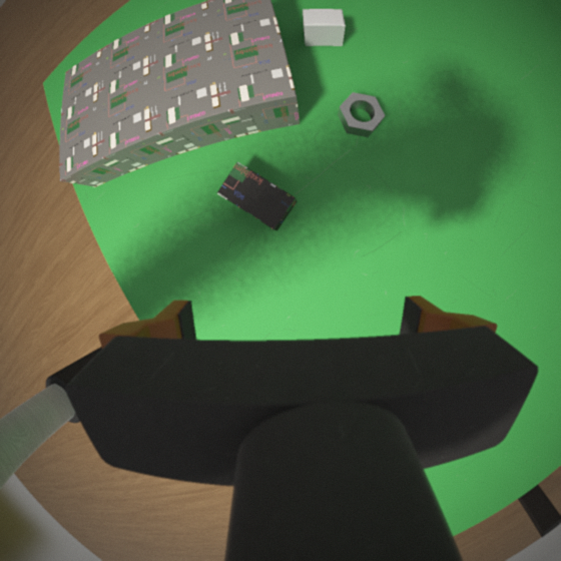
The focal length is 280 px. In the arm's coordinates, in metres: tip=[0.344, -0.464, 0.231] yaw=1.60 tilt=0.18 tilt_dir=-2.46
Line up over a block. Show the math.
Block: at (324, 27)
Spot straight below the gripper: (306, 278)
Gap right in the picture ≈ 0.028 m
Gap up in the picture ≈ 0.260 m
Picture right, in the arm's axes = (cos(yaw), sin(yaw)) = (cos(1.60), sin(1.60)) = (-0.029, 1.000)
Picture up, in the arm's axes = (-sin(yaw), cos(yaw)) = (-1.000, -0.029)
Move = gap right × picture right + gap up × picture up = 0.028 × (-0.029, 1.000) + 0.260 × (-1.000, -0.029) = (-0.261, 0.020) m
New position = tip + move = (0.344, -0.464) + (-0.261, 0.020) = (0.083, -0.444) m
Distance to move = √((-0.261)² + 0.020²) = 0.262 m
Lined up already (within 0.02 m)? 0.262 ≥ 0.02, so no
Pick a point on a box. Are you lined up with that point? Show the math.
Box: at (257, 196)
Spot straight below the gripper: (306, 278)
Gap right in the picture ≈ -0.041 m
Gap up in the picture ≈ 0.077 m
Picture right, in the arm's axes = (cos(yaw), sin(yaw)) = (cos(1.60), sin(1.60)) = (-0.029, 1.000)
Picture up, in the arm's axes = (-sin(yaw), cos(yaw)) = (-1.000, -0.029)
Move = gap right × picture right + gap up × picture up = -0.041 × (-0.029, 1.000) + 0.077 × (-1.000, -0.029) = (-0.076, -0.043) m
New position = tip + move = (0.344, -0.464) + (-0.076, -0.043) = (0.268, -0.507) m
Distance to move = √((-0.076)² + (-0.043)²) = 0.087 m
Lined up (within 0.02 m)? 0.087 ≥ 0.02, so no
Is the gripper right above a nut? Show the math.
Nut: at (364, 105)
Spot straight below the gripper: (306, 278)
Gap right in the picture ≈ 0.062 m
Gap up in the picture ≈ 0.174 m
Picture right, in the arm's axes = (cos(yaw), sin(yaw)) = (cos(1.60), sin(1.60)) = (-0.029, 1.000)
Picture up, in the arm's axes = (-sin(yaw), cos(yaw)) = (-1.000, -0.029)
Move = gap right × picture right + gap up × picture up = 0.062 × (-0.029, 1.000) + 0.174 × (-1.000, -0.029) = (-0.176, 0.057) m
New position = tip + move = (0.344, -0.464) + (-0.176, 0.057) = (0.168, -0.407) m
Distance to move = √((-0.176)² + 0.057²) = 0.185 m
Lined up (within 0.02 m)? 0.185 ≥ 0.02, so no
